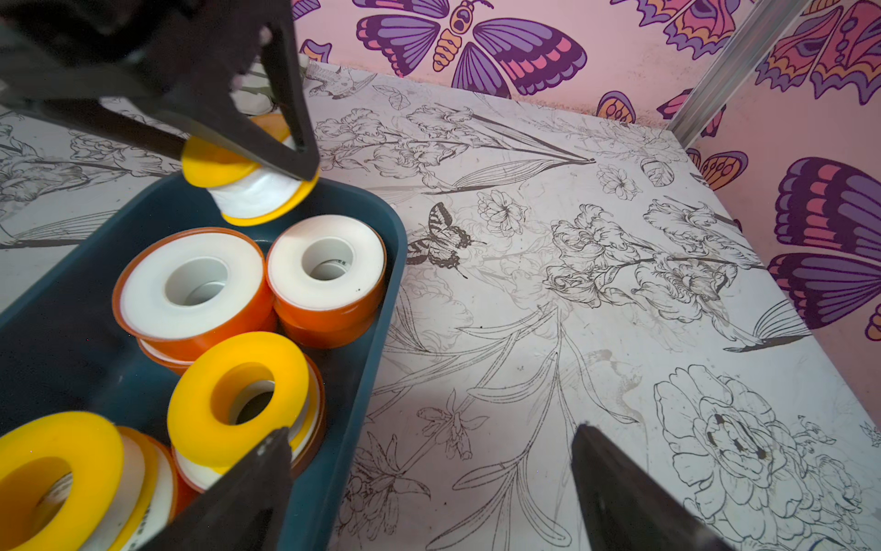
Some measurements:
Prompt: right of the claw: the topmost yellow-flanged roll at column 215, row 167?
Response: no

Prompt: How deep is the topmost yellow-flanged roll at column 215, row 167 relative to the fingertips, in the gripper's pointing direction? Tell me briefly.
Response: Roughly 8.0 cm ahead of the tips.

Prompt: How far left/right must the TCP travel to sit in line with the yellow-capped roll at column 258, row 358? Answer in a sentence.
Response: It comes to 8.8 cm left.

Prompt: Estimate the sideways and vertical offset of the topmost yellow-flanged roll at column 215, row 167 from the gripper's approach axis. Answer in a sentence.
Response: Go 9.9 cm left and 6.5 cm up.

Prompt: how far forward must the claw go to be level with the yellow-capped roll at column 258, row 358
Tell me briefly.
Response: About 5.7 cm, forward only.

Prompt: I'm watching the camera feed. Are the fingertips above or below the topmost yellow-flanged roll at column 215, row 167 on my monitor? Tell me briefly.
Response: The fingertips appear below the topmost yellow-flanged roll at column 215, row 167 in the image.

